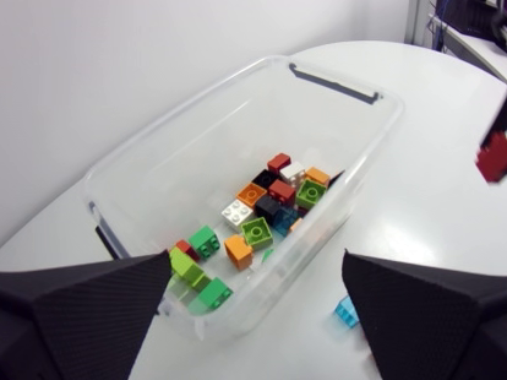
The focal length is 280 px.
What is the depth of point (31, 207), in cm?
43.3
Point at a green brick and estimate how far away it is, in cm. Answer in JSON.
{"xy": [257, 233], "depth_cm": 35.2}
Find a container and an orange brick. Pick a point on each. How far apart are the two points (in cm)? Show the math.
Container: pixel (287, 108), depth: about 36.4 cm
Orange brick: pixel (238, 249), depth: about 32.0 cm
Offset across the image: about 19.1 cm
Depth offset = 36.4 - 32.0 = 4.4 cm
Distance = sqrt(offset across the image^2 + depth offset^2) = sqrt(19.1^2 + 4.4^2) = 19.6 cm
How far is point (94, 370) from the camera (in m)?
0.050
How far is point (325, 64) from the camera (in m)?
0.664
